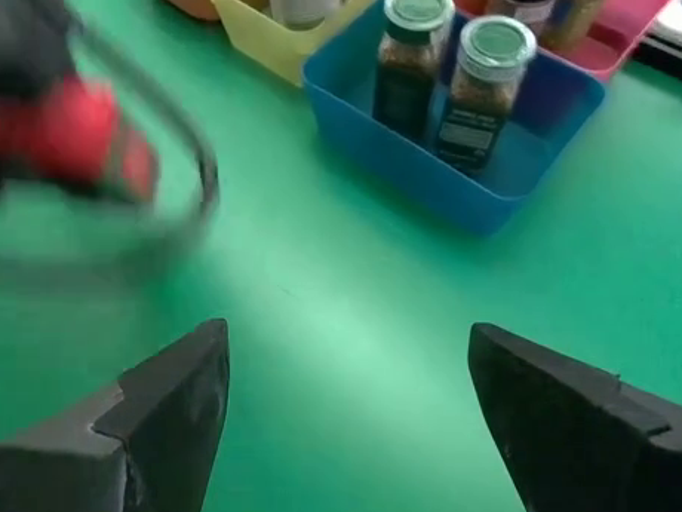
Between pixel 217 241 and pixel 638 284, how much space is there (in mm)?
304

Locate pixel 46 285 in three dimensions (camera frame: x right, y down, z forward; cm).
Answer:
(-22.3, 2.2, 34.7)

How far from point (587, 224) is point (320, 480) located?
263 mm

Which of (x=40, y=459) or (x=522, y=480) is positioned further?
(x=522, y=480)

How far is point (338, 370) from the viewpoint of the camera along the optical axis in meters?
0.321

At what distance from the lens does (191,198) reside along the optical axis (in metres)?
0.381

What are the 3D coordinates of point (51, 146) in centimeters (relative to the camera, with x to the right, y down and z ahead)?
(-13.1, -4.9, 20.6)

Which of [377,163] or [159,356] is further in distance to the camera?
[377,163]

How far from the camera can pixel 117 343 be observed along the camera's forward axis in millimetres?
328

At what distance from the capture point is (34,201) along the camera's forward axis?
14.98 inches

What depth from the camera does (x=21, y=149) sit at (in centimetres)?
20.7

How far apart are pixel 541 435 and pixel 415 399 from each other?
24.1cm

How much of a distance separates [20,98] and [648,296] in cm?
38.6

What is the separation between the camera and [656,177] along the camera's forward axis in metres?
0.384

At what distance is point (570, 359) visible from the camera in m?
0.087

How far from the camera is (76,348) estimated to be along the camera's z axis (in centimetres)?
32.7

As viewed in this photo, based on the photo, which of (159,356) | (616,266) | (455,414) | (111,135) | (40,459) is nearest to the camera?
(40,459)
